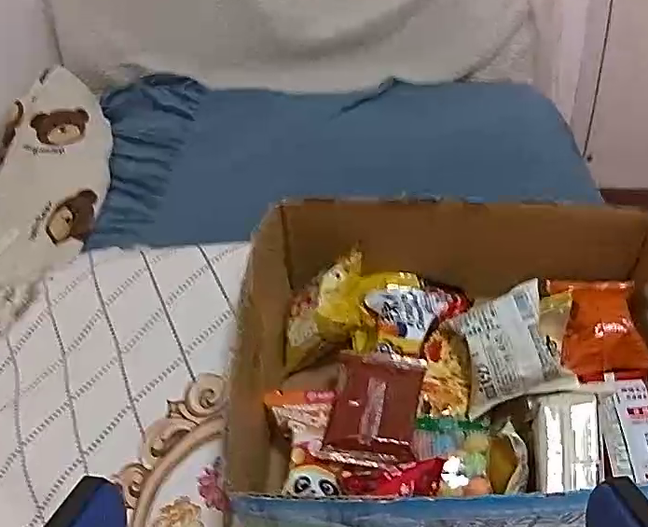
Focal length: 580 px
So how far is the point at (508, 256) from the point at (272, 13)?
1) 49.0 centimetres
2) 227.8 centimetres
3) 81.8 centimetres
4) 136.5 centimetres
4
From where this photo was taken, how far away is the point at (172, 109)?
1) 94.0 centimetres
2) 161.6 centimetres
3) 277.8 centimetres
2
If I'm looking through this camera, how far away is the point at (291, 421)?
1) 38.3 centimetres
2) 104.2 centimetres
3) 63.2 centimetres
1
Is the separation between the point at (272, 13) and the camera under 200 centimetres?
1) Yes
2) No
1
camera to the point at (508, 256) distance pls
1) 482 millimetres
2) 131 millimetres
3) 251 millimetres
1
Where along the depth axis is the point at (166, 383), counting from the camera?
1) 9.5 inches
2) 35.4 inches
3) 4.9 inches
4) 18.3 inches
4
